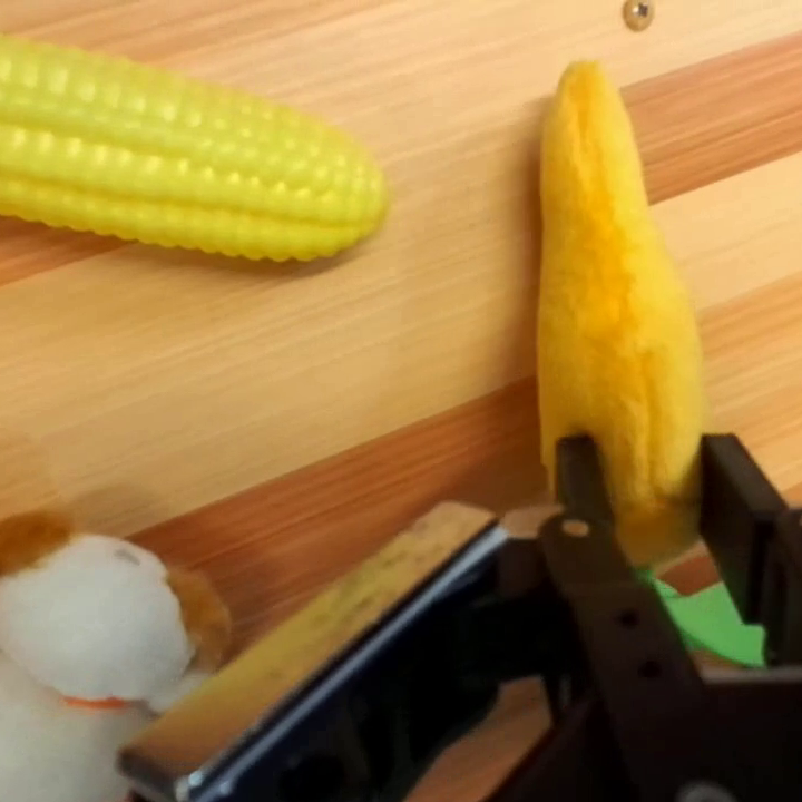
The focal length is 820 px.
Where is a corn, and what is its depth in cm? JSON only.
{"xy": [110, 145], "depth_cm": 14.1}
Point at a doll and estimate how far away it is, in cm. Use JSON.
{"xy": [89, 612], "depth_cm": 15.3}
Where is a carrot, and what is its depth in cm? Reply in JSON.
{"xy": [617, 301], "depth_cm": 16.2}
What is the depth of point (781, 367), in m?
0.224
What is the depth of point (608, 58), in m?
0.191
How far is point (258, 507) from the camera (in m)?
0.191
